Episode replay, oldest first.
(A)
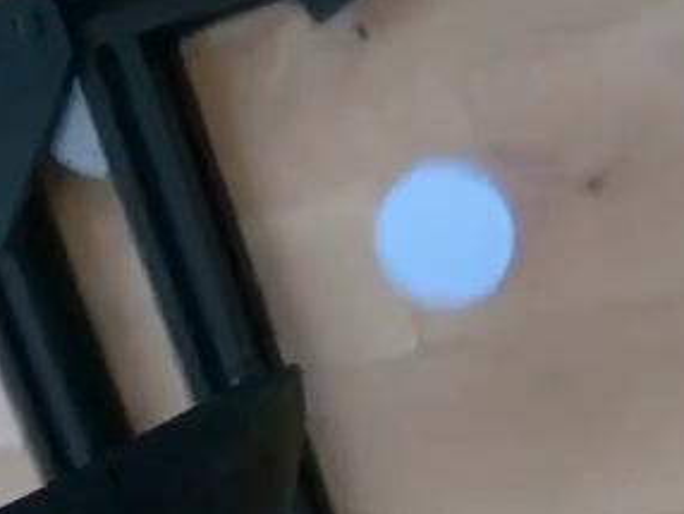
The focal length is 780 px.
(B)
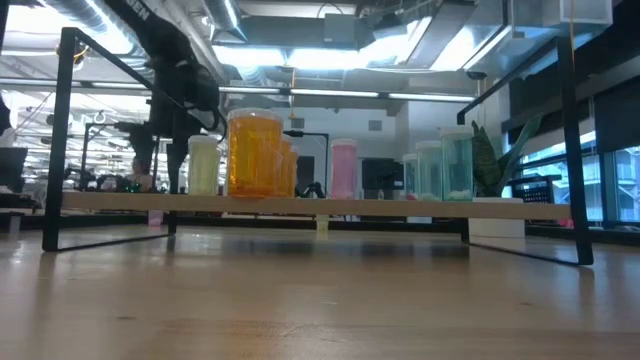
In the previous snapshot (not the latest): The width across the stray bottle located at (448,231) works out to 1.0 in.
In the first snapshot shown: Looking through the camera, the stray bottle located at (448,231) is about 5.5 in away.
